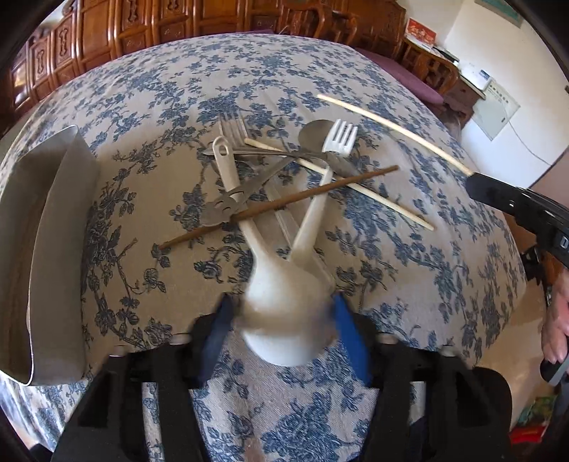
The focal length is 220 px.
The 3D distance between the spot at (367, 140) and the spot at (392, 182) comes to 0.063 m.
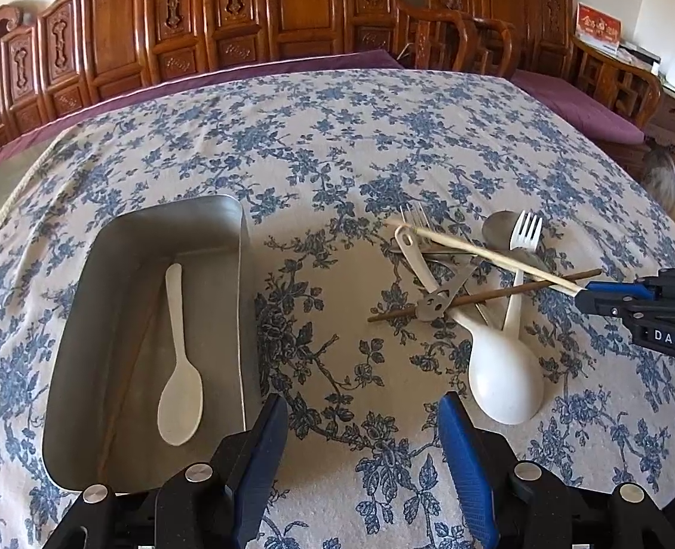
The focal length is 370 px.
The 3D distance between the spot at (669, 419) and the spot at (140, 243) comes to 0.452 m.
